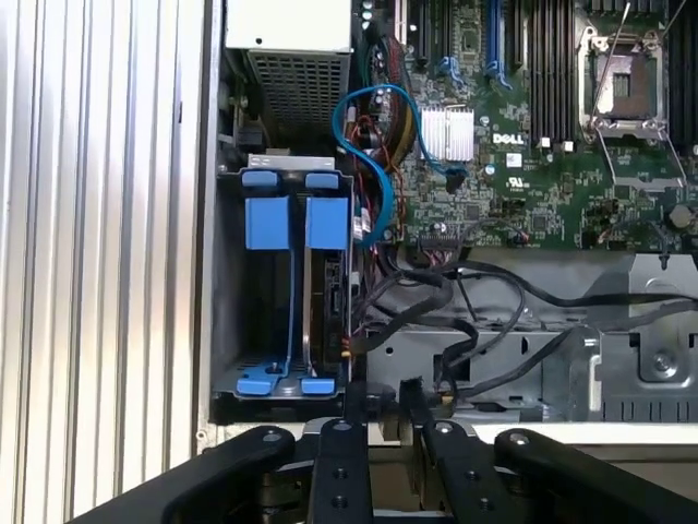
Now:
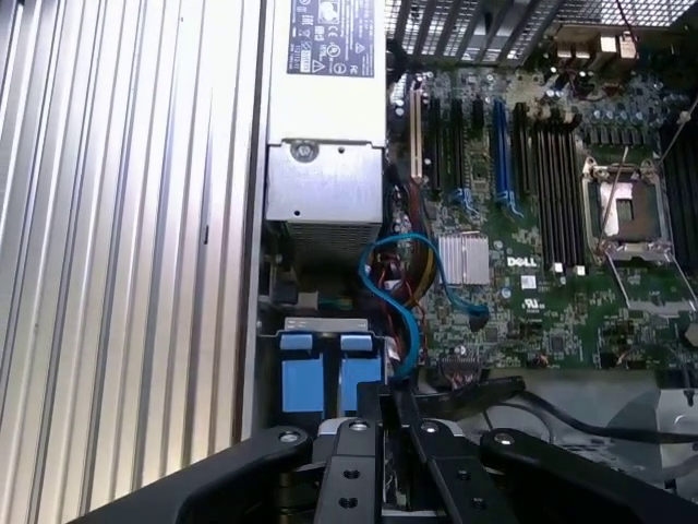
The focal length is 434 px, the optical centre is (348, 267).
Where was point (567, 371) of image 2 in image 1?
[548, 251]
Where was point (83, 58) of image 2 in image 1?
out of view
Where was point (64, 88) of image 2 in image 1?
out of view
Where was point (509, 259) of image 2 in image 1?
[495, 135]
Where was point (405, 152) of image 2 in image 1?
[389, 18]
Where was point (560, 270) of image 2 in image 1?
[547, 145]
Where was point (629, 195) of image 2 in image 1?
[628, 70]
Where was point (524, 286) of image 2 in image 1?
[509, 164]
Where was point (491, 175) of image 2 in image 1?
[481, 46]
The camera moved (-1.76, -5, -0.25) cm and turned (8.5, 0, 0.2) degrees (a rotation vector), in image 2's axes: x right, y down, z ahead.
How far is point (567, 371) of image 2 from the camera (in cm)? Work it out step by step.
Same point in image 1: (548, 251)
Lens distortion: small
Corrected for the turn = (548, 251) rotated by (-8.5, 0, -0.2) degrees = (549, 315)
Disparity in y = 315 - 371 = -56 px
Pixels from centre = 315 - 267 = 48 px
Depth = (focal length * move down - pixels from centre * move ahead) / disparity = (434 * (-5) - 48 * (-0.25)) / (-56) = (-2170 - (-12)) / (-56) = -2158 / (-56) = 38.5 cm
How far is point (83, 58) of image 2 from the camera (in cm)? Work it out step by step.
Same point in image 1: out of view, so can't triangulate
Depth by eye ≈ 40.6 cm
